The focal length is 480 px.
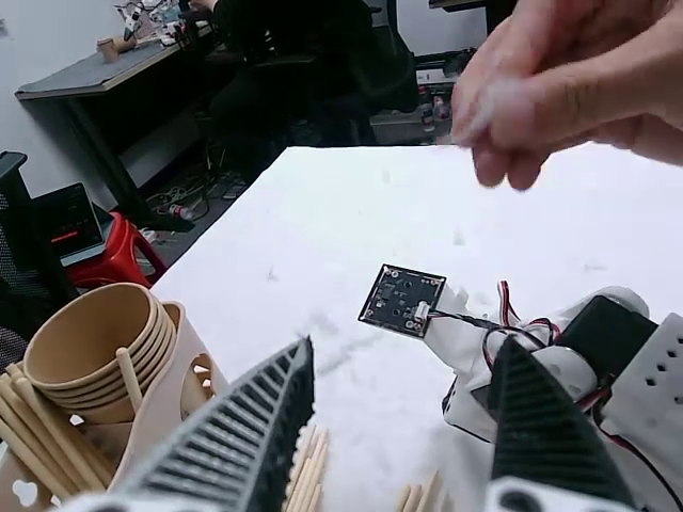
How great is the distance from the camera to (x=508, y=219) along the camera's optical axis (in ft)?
1.646

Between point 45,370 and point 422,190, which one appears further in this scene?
point 422,190

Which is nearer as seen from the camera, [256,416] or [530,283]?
[256,416]

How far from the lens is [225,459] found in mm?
90

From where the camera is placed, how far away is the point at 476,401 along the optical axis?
26.7 centimetres

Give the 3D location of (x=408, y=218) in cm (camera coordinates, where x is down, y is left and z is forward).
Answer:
(-3.6, -8.5, 54.1)

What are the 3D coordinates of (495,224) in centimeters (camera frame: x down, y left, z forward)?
(-2.7, -16.9, 50.1)

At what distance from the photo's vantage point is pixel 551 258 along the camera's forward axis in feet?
1.483

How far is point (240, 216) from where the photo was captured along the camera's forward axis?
0.629 metres

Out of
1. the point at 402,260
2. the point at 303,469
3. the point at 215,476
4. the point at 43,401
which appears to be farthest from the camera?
the point at 402,260

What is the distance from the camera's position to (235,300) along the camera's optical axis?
51.4 cm

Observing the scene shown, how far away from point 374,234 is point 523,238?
15.3cm

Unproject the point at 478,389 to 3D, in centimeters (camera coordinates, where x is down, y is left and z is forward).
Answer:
(7.5, -7.8, 26.0)

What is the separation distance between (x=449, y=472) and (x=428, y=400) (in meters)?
0.055

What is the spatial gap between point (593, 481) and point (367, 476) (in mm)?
288

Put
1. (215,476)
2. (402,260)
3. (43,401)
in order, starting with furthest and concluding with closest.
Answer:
(402,260) > (43,401) > (215,476)

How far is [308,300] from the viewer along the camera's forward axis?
0.485 metres

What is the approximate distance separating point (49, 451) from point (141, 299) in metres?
0.091

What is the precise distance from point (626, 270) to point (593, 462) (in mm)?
401

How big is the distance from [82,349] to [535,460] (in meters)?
0.283

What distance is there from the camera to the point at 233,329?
1.587 ft

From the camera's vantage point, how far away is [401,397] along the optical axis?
37.9 centimetres
